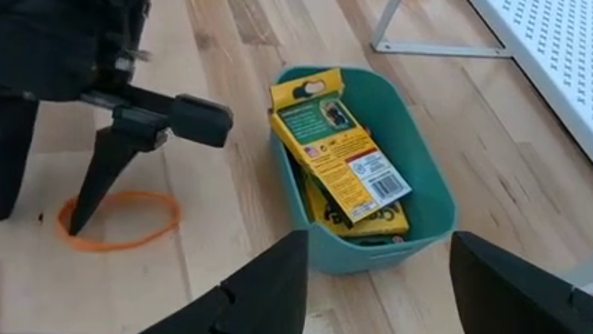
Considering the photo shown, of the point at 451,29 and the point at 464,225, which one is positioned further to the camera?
the point at 451,29

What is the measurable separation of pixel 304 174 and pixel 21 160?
0.170 meters

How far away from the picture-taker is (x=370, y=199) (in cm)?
30.9

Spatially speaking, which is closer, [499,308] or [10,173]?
[499,308]

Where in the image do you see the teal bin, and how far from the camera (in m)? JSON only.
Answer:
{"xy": [428, 203], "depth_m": 0.321}

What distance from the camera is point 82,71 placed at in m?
0.213

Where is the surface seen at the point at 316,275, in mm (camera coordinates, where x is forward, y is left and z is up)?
(310, -15, -75)

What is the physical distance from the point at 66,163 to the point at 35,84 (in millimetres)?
108

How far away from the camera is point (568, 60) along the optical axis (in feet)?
1.018

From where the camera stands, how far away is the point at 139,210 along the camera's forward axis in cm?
30.6

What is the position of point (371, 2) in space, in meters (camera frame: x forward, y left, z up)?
(0.552, -0.094, 0.204)

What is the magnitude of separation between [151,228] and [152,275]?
3.2 cm

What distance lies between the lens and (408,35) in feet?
1.744

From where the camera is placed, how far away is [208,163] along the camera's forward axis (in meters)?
0.343

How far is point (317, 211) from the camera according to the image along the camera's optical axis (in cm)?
31.4

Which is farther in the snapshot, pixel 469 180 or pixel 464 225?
pixel 469 180

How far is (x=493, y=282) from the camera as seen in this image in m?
0.078

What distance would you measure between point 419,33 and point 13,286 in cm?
47.6
